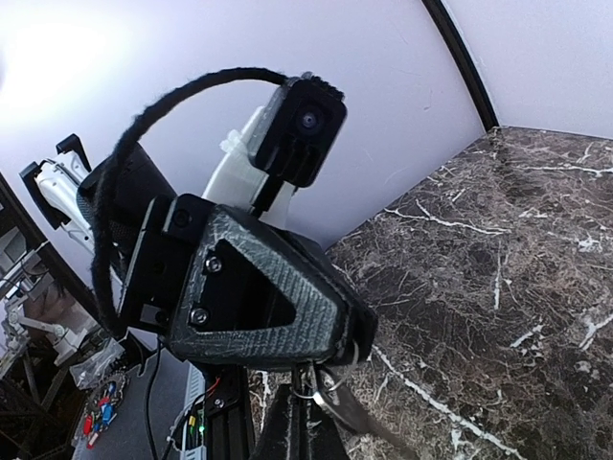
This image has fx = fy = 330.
So how far away from us is the spot at (76,107) in this picture?
[A] 32 cm [B] 52 cm
Answer: [B] 52 cm
What's farther from the viewpoint: the spot at (512,444) or the spot at (49,18)?
[A] the spot at (512,444) [B] the spot at (49,18)
Answer: [B] the spot at (49,18)
The spot at (547,314) and the spot at (67,154): distance?
[A] 58 cm [B] 38 cm
Answer: [A] 58 cm
